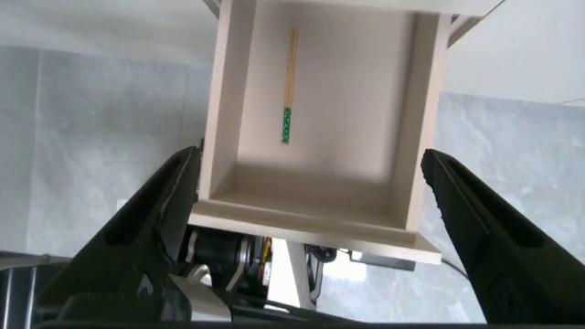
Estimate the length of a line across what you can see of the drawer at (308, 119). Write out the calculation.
Physical size ~ 36.6 cm
Edges: (208, 105), (433, 137)
Size in pixels = sqrt((433 - 208)**2 + (137 - 105)**2) = 227 px
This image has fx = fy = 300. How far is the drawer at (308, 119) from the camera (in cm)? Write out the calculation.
Depth = focal length * physical size / size in pixels = 300 * 36.6 / 227 = 48.4 cm
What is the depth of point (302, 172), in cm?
61.0
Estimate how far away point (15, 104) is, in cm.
97.9
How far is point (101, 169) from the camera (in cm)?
103.7
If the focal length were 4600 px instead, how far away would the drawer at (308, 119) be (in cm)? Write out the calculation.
Depth = focal length * physical size / size in pixels = 4600 * 36.6 / 227 = 741.7 cm
